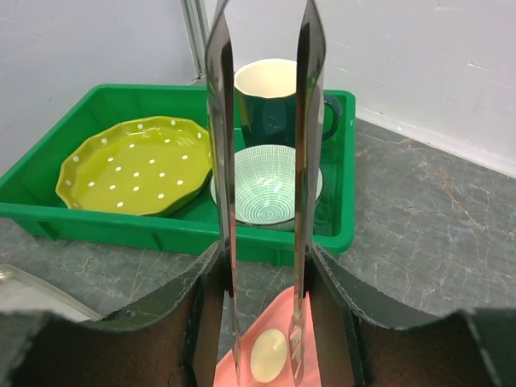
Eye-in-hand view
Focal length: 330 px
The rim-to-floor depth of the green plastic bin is 6 centimeters.
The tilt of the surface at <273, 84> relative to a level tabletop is 25 deg.
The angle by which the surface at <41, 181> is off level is 81 deg.
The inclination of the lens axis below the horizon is 46 deg.
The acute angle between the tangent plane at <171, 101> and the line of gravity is 8 deg.
